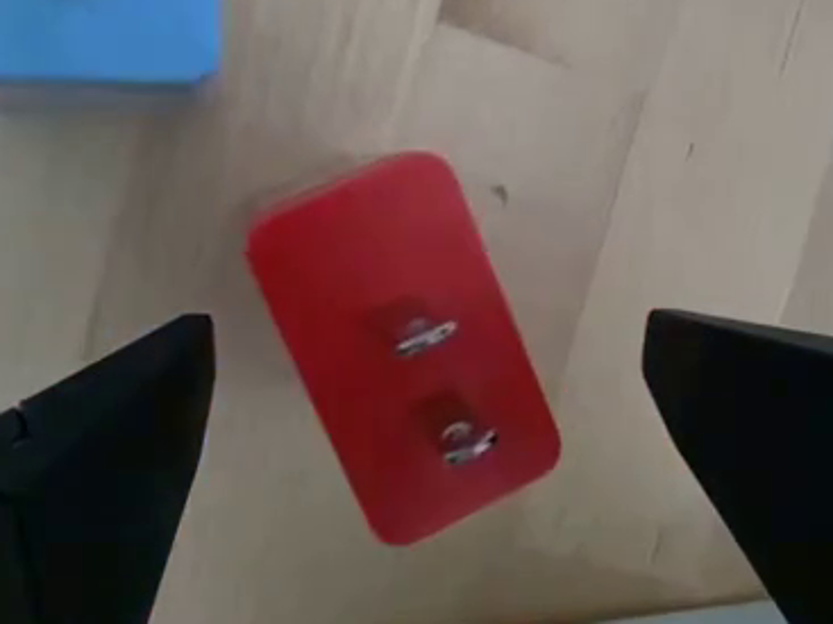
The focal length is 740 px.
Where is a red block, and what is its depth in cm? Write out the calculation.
Position in the image: (364, 250)
Endpoints: (308, 390), (505, 302)
Apparent size = √((505 − 308)² + (390 − 302)²) = 216 px
Actual size ≈ 2.7 cm
Depth = focal length × actual size ÷ apparent size = 740 × 2.7 ÷ 216 = 9.3 cm
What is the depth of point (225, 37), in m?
0.138
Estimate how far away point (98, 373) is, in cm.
8.4
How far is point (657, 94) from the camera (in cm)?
15.3
